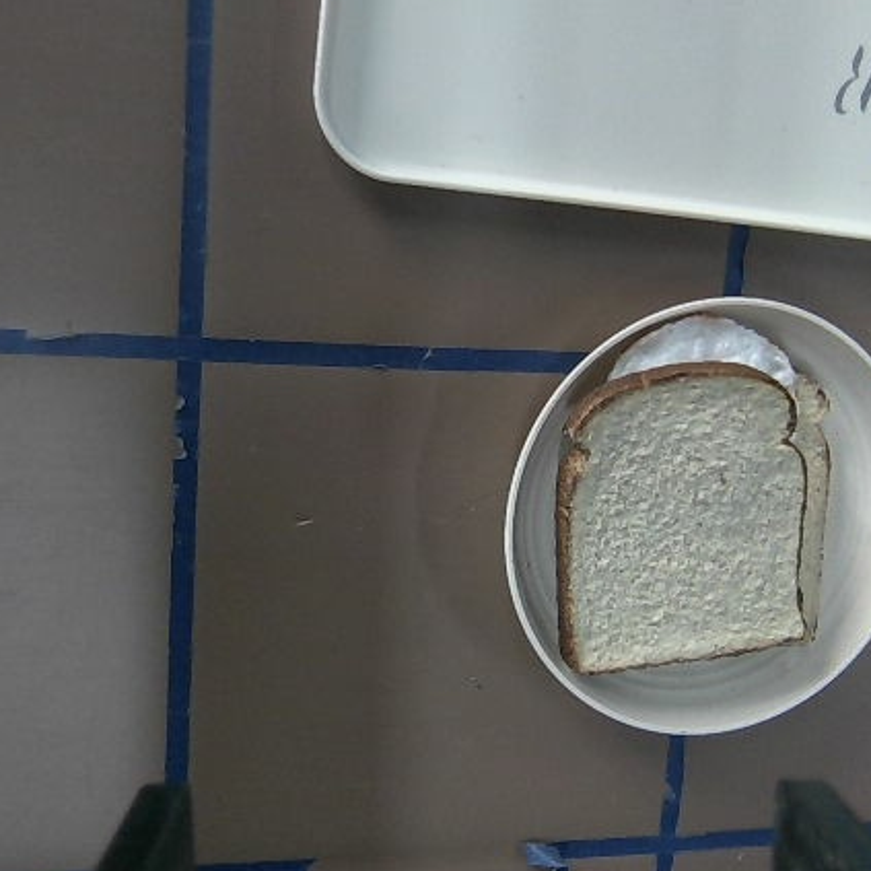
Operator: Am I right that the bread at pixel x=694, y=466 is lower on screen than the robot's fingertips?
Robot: No.
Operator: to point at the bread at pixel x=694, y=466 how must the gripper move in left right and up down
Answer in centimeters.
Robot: right by 10.9, up by 3.0
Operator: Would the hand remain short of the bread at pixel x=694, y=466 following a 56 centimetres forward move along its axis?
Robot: No.
